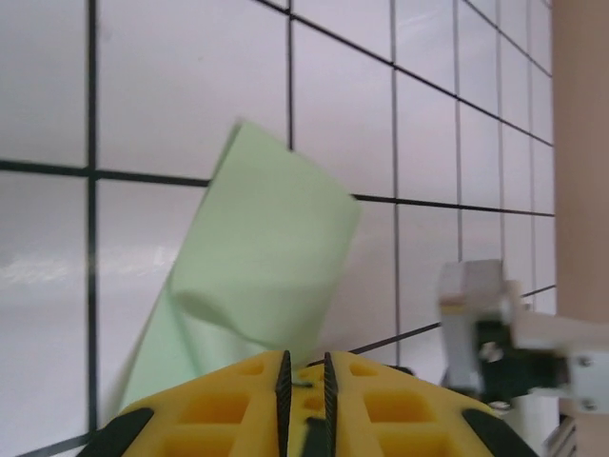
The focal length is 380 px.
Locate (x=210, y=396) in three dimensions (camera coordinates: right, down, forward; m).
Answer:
(-0.017, 0.031, 0.071)

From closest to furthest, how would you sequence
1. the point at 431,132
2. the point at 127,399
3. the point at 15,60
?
1. the point at 15,60
2. the point at 127,399
3. the point at 431,132

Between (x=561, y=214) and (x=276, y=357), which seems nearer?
(x=276, y=357)

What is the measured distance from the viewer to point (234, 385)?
7.2cm

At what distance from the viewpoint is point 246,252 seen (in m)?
0.189

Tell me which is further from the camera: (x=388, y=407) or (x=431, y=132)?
(x=431, y=132)

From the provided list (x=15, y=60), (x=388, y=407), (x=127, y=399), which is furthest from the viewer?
(x=127, y=399)

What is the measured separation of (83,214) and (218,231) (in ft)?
0.188

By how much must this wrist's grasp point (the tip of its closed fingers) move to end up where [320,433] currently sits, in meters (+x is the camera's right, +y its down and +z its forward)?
(0.006, 0.050, 0.062)

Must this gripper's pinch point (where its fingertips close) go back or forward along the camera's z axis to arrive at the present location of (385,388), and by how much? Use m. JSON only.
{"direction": "back", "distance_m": 0.023}

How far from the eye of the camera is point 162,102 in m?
0.162

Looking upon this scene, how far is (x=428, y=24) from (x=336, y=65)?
0.133 meters

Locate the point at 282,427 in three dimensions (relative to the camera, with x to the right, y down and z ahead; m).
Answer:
(-0.004, 0.039, 0.075)

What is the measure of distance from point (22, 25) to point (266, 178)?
11.3cm

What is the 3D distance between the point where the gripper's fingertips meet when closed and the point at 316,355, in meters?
0.132

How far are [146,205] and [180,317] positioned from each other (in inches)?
2.01

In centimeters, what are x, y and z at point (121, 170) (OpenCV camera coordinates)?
(-7.3, -2.4, 15.0)

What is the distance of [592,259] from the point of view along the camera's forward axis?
1.807 ft

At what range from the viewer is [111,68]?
0.148 metres

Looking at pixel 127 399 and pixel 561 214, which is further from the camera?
pixel 561 214

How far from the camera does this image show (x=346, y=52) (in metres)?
0.242

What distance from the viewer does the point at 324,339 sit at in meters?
0.225

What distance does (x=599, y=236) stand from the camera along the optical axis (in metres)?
0.543

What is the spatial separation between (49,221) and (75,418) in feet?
0.240

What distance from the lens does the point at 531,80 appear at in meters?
0.483

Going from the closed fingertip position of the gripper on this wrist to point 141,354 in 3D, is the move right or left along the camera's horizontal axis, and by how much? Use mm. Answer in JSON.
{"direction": "left", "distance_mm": 68}

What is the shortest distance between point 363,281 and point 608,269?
19.51 inches
